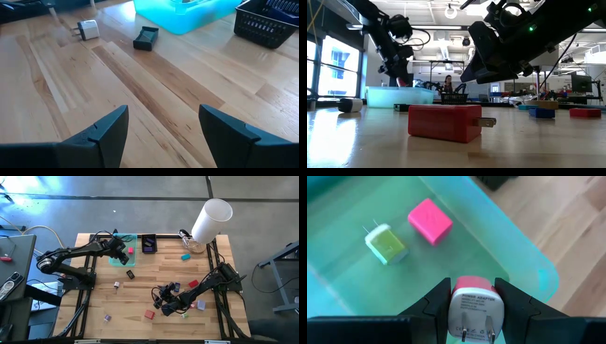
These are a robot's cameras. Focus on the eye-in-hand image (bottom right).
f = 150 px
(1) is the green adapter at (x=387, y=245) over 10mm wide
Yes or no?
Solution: yes
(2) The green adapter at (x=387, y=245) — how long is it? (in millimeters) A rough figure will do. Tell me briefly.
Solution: Roughly 43mm at its longest.
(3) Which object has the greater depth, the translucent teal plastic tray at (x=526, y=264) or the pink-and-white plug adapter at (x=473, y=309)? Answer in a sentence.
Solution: I think the translucent teal plastic tray.
